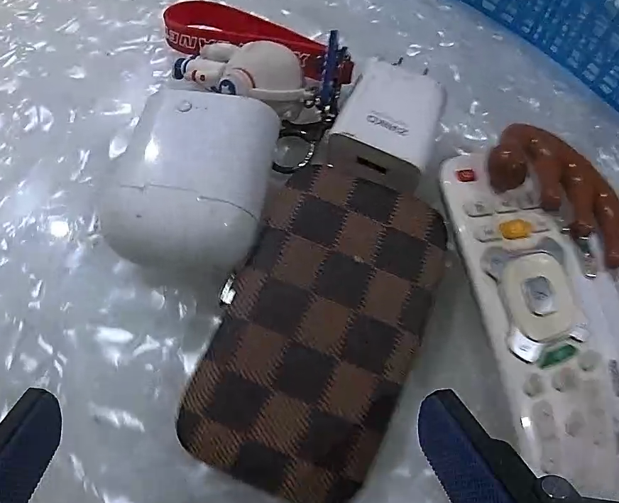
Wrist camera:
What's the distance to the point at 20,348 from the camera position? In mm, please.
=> approx. 144 millimetres
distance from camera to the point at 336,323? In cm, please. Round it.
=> approx. 13 centimetres
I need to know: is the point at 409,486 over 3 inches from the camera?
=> yep
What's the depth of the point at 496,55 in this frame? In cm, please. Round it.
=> approx. 22 centimetres
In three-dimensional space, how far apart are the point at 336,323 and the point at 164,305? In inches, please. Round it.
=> approx. 3 inches
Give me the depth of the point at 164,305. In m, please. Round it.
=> approx. 0.16 metres
